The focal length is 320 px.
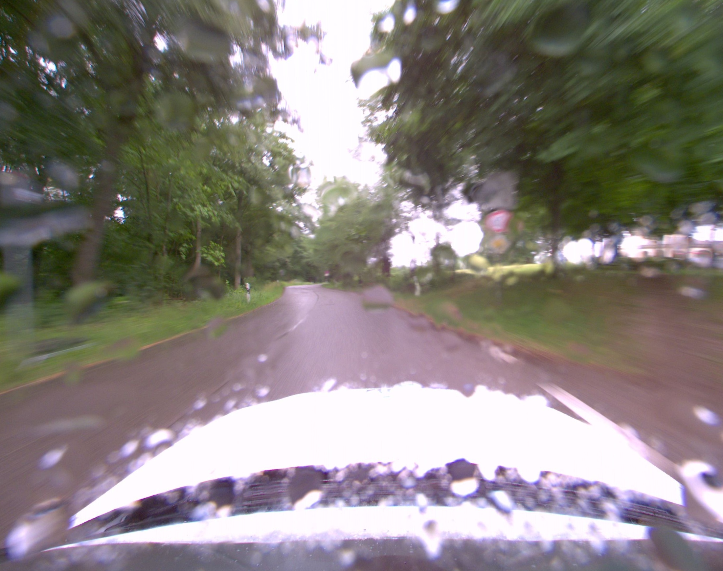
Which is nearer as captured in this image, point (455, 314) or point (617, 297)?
point (617, 297)

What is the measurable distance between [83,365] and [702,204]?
31.5 m

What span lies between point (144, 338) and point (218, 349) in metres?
2.13

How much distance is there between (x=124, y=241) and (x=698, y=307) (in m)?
18.8

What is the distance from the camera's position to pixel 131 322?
8858mm

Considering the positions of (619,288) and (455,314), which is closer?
(619,288)

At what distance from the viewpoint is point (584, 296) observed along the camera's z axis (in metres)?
6.97

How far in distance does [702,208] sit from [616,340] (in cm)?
2426

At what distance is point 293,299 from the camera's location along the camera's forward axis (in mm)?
18515

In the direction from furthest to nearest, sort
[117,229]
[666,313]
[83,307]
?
[117,229], [83,307], [666,313]

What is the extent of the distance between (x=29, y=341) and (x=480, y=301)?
31.3 feet

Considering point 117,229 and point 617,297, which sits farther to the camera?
point 117,229

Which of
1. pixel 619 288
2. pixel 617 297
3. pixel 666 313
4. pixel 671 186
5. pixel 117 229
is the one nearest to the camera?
pixel 666 313

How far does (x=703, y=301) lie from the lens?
5.43m

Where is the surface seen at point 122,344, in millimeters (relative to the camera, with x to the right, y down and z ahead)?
(-4769, 1152, 6928)

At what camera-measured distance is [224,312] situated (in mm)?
11499

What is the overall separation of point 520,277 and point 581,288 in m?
3.18

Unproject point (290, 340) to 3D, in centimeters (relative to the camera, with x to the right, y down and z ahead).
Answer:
(-148, 115, 707)

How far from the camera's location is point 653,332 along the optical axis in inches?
204

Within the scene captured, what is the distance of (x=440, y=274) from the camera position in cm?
1794

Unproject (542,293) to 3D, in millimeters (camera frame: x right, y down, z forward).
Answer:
(4636, 200, 7801)

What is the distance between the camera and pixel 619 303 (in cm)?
622

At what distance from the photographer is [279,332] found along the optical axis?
26.5 feet
